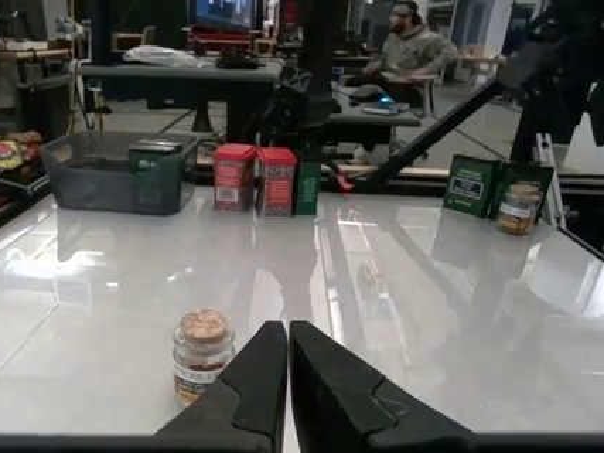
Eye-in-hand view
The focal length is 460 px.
(1) How much further along its pointing direction must the tool tip go to reach the level of the cork-topped jar at pixel (202, 337)?
[1] 0.082 metres
[2] 0.269 metres
[3] 0.149 metres
[4] 0.045 metres
Solution: [3] 0.149 metres
(2) Does the cork-topped jar at pixel (202, 337) lie on the left-hand or right-hand side of the gripper?
[1] left
[2] right
Solution: [1] left
